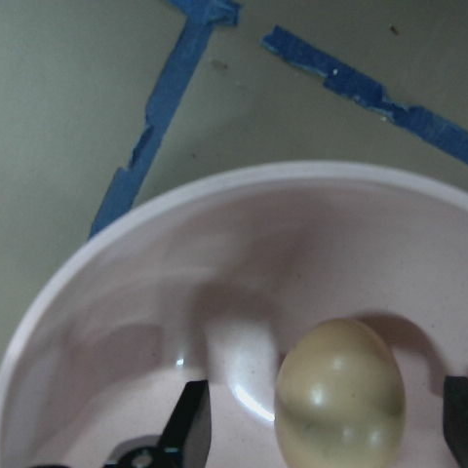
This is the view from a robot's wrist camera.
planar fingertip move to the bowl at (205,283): left: 0.041 m; up: 0.042 m
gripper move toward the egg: right: 0.003 m; up: 0.016 m; back: 0.025 m
